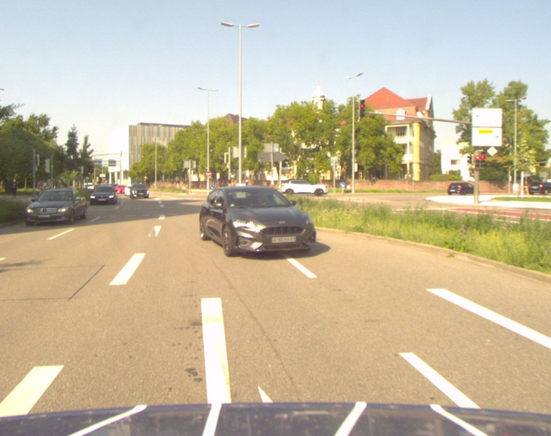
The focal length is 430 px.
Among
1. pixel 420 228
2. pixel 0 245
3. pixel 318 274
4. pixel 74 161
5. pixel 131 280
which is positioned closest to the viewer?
pixel 131 280

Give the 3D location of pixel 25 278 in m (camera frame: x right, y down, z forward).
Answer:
(-4.64, 1.13, 7.38)

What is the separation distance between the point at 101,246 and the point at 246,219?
4490mm

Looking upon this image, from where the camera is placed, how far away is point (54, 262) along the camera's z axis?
8.95 meters

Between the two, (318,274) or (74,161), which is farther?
(74,161)

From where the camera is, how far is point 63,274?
755 cm

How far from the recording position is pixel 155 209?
2519 cm

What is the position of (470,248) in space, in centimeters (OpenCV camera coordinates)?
(350, 53, 853)

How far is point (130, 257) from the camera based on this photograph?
9.40m

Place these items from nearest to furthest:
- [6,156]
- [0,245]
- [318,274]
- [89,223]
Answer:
[318,274], [0,245], [89,223], [6,156]

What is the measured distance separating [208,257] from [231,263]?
2.69 feet

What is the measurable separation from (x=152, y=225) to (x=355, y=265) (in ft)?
33.9

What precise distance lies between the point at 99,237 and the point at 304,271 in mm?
7733

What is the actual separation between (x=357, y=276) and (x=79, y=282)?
4760 millimetres

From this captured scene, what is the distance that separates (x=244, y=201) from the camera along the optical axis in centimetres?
1133

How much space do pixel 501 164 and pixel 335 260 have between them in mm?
86761

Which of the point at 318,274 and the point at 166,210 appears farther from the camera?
the point at 166,210

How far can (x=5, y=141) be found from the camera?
43478 mm

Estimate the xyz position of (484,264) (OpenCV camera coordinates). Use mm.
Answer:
(3503, 767, 8018)

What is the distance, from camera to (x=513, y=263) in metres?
7.35

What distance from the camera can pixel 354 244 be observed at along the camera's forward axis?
1115 cm

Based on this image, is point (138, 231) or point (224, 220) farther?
point (138, 231)

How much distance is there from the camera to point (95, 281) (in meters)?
7.19
